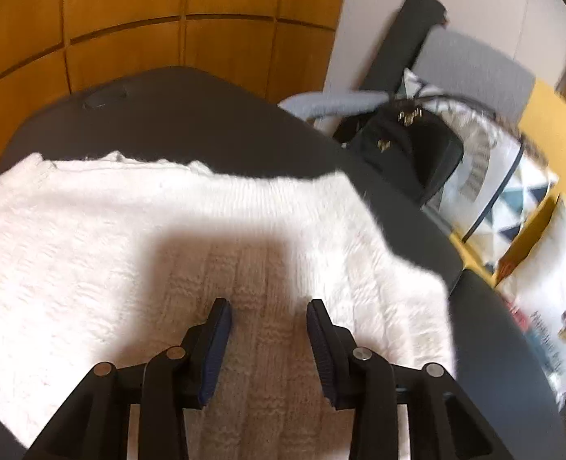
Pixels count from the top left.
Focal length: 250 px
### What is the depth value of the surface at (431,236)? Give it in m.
About 0.241 m.

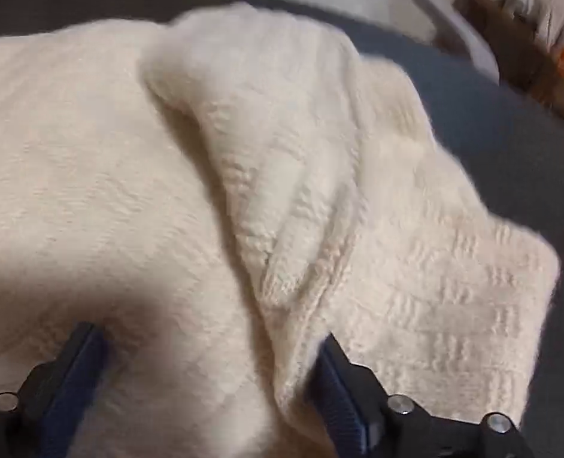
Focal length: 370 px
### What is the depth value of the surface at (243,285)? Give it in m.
About 0.121 m.

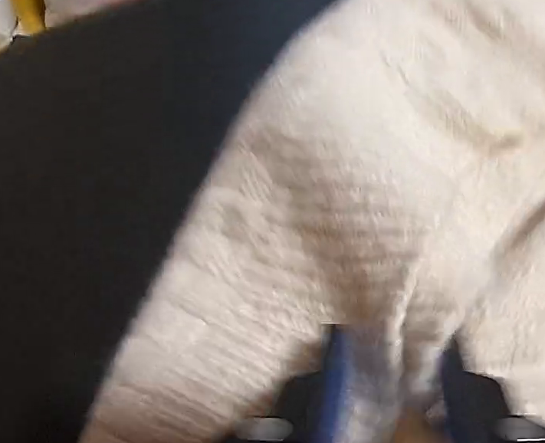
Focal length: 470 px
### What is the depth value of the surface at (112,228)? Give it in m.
About 0.216 m.

